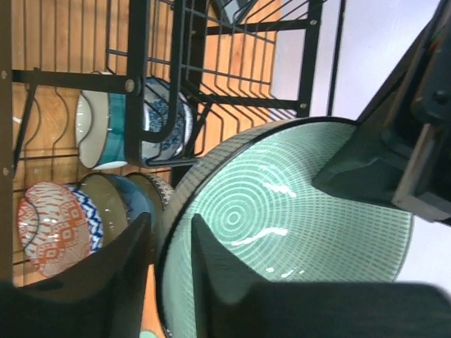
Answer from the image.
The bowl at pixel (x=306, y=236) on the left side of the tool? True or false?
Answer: false
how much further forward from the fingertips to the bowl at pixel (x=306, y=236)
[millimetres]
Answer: 9 millimetres or so.
